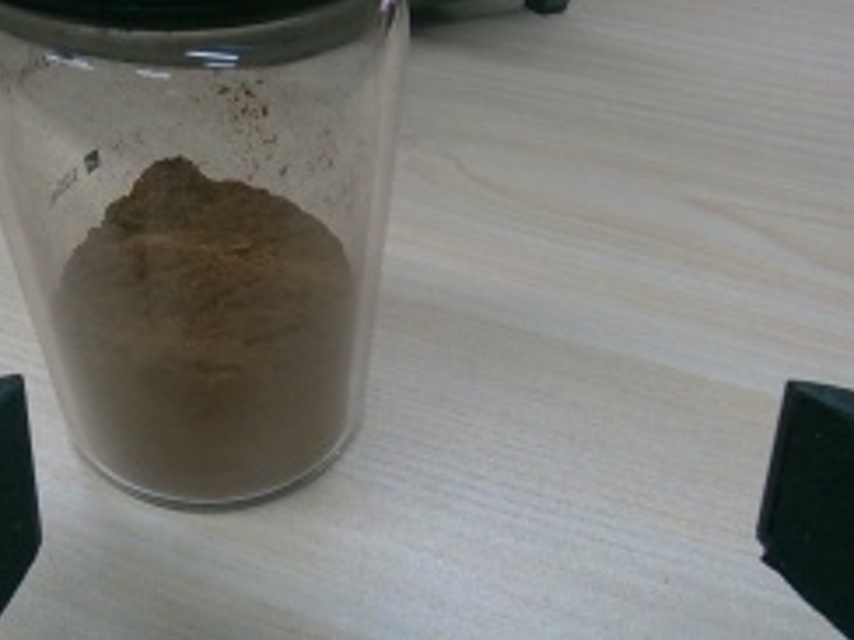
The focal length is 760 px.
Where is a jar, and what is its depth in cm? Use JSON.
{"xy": [180, 57], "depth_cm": 10.9}
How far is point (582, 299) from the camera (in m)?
0.243
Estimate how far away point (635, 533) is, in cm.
18.4
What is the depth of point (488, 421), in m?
0.207
